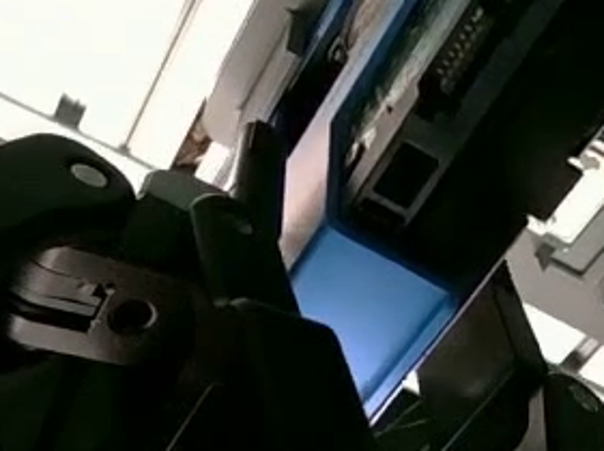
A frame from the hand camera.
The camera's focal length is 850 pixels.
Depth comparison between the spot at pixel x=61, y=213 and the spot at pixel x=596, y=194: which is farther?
The spot at pixel x=596, y=194.
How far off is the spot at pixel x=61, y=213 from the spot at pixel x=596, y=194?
Roughly 7.9 inches.
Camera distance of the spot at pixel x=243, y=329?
Roughly 3.6 inches.
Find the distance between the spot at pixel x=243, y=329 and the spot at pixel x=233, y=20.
Roughly 7.2 inches.
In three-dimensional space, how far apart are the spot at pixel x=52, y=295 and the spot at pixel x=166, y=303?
Roughly 0.5 inches.
